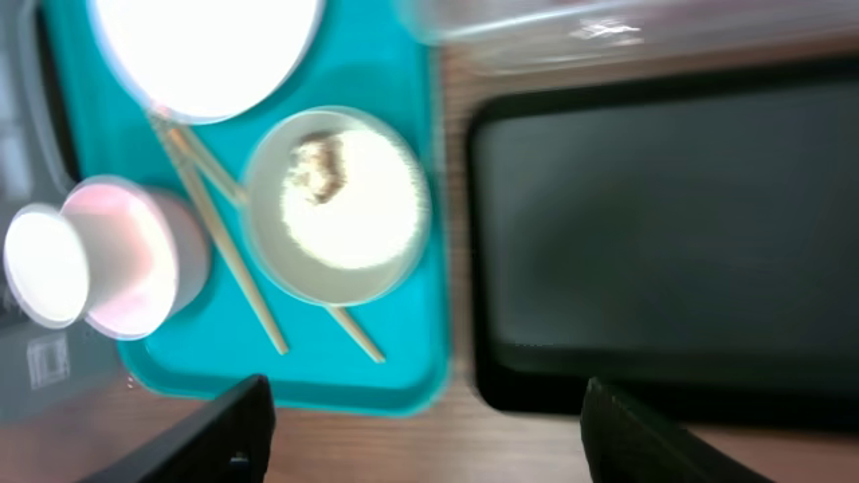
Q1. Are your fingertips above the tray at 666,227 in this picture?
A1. No.

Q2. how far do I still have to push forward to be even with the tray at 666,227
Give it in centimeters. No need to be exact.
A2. 16 cm forward.

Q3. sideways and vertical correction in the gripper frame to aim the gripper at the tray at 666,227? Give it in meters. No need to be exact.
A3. It's 0.14 m to the right and 0.03 m down.

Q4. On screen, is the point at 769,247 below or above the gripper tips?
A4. The point at 769,247 appears above the gripper tips in the photo.

